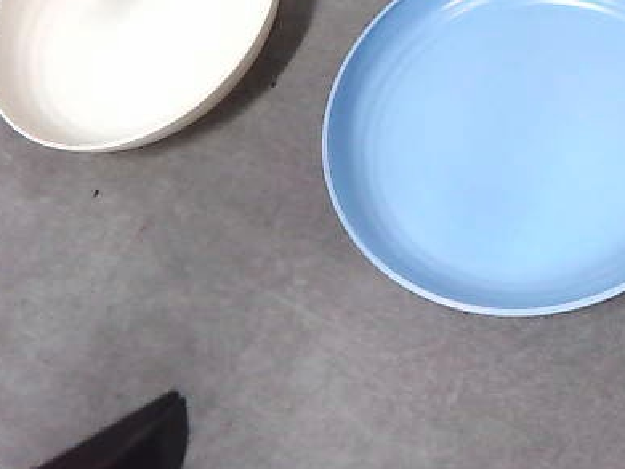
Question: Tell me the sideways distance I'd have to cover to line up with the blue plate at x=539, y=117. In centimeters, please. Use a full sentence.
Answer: Laterally, the blue plate at x=539, y=117 lies away from the gripper tips by 6.4 cm to the right.

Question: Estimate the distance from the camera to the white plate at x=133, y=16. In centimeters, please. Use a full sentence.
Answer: Measured from the camera, the white plate at x=133, y=16 is 46.2 cm away.

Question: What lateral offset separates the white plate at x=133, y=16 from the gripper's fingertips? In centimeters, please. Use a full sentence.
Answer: Measured sideways from the fingers, the position of the white plate at x=133, y=16 is 17.7 cm to the left.

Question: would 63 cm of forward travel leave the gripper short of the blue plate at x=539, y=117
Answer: No.

